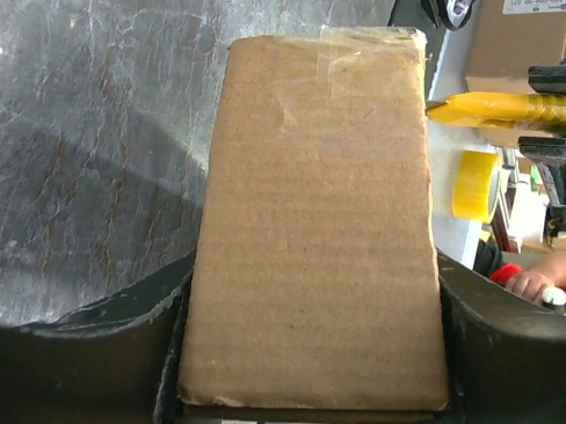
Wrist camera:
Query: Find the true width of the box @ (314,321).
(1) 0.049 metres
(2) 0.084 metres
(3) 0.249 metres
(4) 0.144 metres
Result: (1) 0.049 metres
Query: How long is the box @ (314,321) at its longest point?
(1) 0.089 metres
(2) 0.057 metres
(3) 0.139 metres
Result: (1) 0.089 metres
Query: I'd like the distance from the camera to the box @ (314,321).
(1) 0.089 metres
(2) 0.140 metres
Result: (1) 0.089 metres
